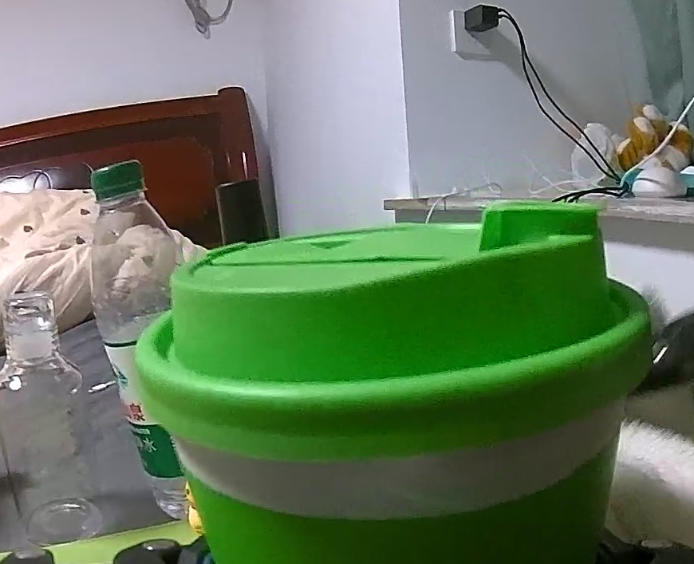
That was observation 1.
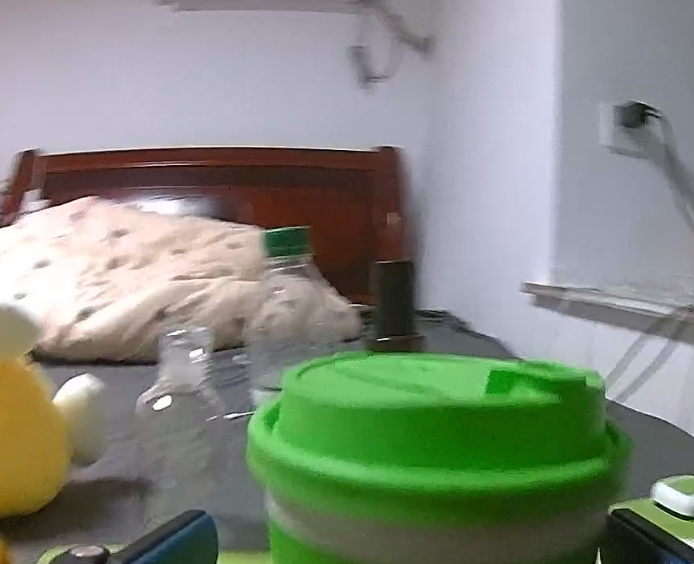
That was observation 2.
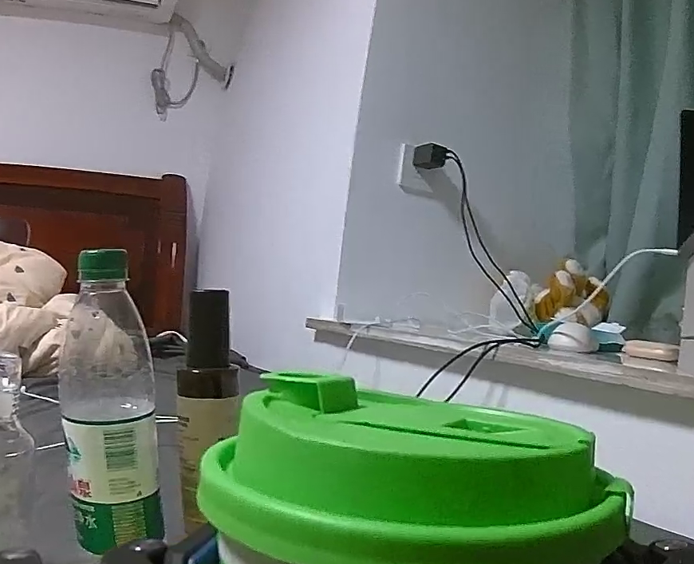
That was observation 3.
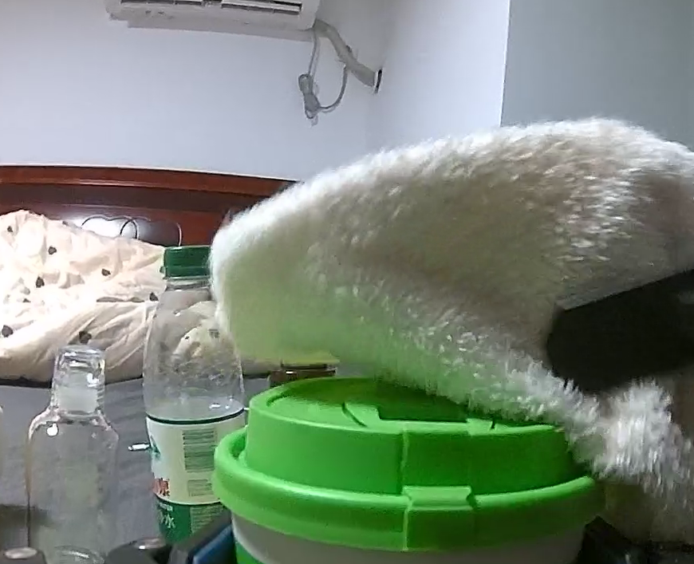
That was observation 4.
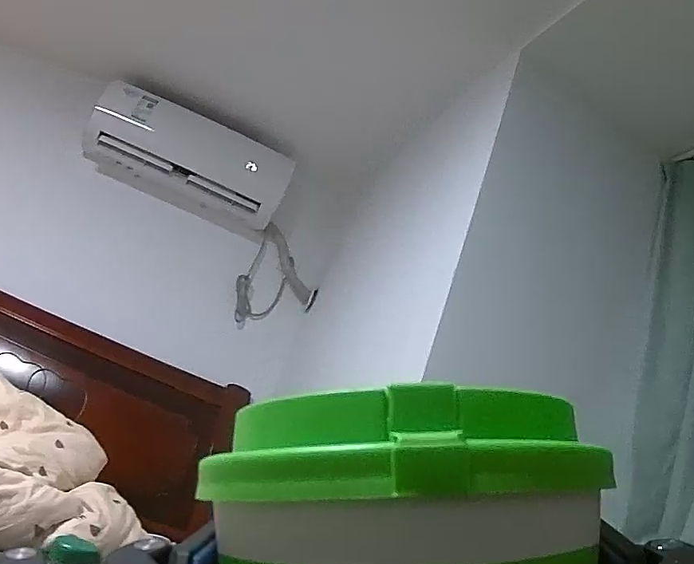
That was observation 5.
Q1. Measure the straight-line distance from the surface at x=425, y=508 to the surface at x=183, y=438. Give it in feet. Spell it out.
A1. seven feet

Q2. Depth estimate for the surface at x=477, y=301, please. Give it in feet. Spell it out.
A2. four feet

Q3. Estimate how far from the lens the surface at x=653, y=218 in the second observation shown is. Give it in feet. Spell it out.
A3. three feet

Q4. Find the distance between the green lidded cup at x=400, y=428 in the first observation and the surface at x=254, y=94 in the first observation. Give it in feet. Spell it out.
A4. seven feet

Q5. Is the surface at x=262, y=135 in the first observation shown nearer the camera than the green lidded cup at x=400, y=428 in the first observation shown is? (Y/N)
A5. N

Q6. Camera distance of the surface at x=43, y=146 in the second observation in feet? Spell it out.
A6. seven feet

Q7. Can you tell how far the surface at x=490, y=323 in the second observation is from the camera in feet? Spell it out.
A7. five feet

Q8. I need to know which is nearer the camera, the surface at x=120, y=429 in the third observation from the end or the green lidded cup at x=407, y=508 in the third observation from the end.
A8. the green lidded cup at x=407, y=508 in the third observation from the end

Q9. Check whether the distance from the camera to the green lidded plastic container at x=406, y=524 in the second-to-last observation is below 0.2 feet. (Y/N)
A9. N

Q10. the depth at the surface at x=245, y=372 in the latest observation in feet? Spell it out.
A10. seven feet

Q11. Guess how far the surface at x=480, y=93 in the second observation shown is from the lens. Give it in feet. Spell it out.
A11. five feet

